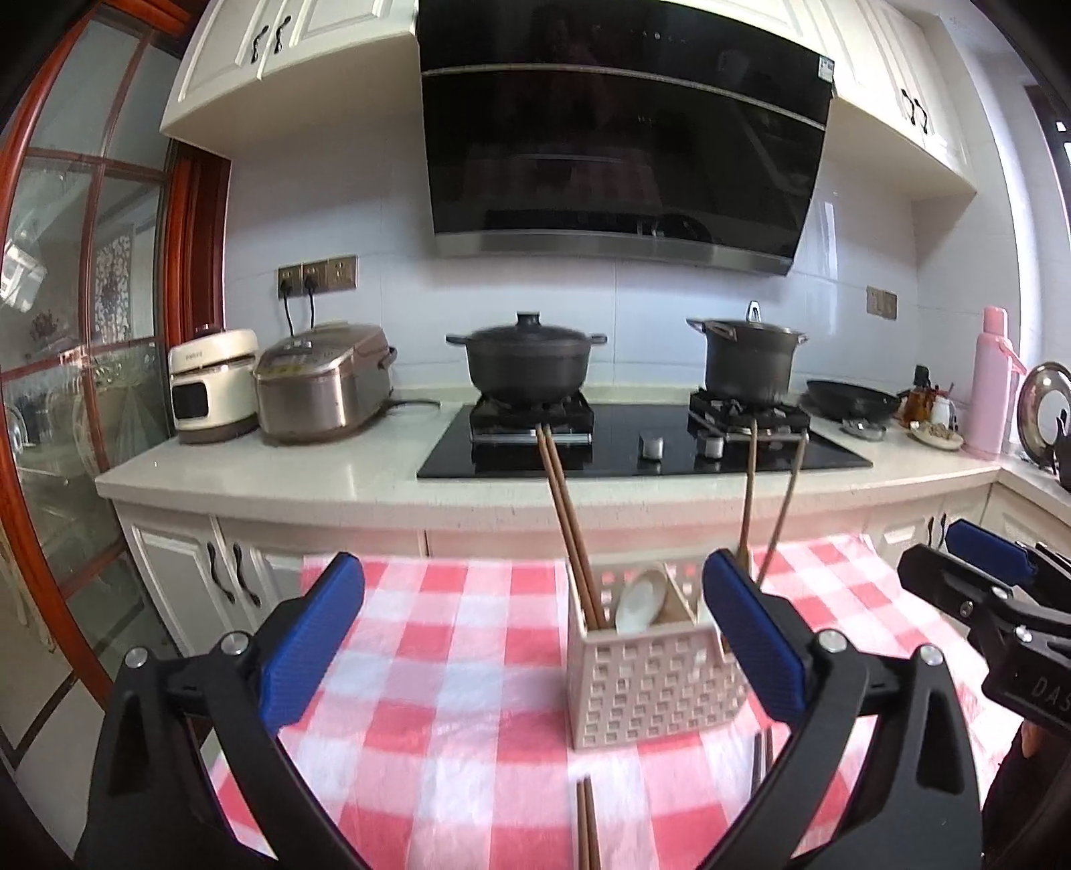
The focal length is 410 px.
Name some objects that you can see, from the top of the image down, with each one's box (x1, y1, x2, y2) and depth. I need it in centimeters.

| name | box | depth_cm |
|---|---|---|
| black cooking pot | [687, 302, 807, 406] | 70.4 |
| black cooking pot | [446, 313, 608, 407] | 68.3 |
| silver rice cooker | [254, 323, 396, 443] | 68.5 |
| white kitchen appliance | [169, 329, 258, 444] | 69.1 |
| black frying pan | [807, 380, 900, 424] | 87.3 |
| black gas stove | [417, 390, 872, 479] | 75.4 |
| brown wooden chopstick | [536, 426, 602, 630] | 27.8 |
| beige plastic utensil basket | [566, 555, 748, 750] | 23.5 |

